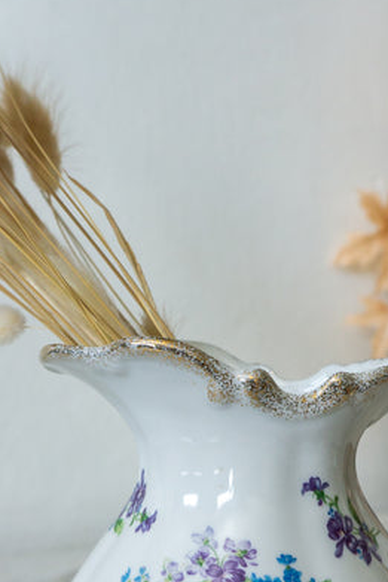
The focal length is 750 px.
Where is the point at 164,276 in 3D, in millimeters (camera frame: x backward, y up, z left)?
(-752, 14, 29)

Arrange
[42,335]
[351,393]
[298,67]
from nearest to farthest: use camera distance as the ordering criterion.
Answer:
[351,393], [42,335], [298,67]

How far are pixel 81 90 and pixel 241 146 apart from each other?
0.18m

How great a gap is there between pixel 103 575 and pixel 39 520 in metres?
0.39

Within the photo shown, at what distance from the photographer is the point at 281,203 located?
83 centimetres

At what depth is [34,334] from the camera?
696 millimetres

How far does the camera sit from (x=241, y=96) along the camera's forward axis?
807mm

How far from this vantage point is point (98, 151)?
0.72 metres

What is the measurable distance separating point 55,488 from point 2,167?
424 millimetres

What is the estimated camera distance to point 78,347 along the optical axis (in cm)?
32

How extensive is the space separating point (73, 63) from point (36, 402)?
1.02ft

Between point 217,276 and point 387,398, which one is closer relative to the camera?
point 387,398

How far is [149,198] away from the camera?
2.45ft

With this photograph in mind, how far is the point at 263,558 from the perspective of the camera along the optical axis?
0.30 meters

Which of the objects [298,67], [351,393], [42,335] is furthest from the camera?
[298,67]

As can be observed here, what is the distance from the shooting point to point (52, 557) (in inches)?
27.2

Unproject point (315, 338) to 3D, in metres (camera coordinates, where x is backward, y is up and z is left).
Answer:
(-0.85, -0.05, -0.14)

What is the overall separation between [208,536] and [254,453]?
0.04m

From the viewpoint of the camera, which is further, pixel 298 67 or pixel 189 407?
pixel 298 67

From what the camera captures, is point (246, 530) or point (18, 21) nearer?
point (246, 530)

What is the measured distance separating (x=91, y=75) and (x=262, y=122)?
0.63ft

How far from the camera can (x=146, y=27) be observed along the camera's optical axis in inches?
29.8

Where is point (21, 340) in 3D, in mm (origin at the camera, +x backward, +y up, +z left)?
(-691, -46, 155)
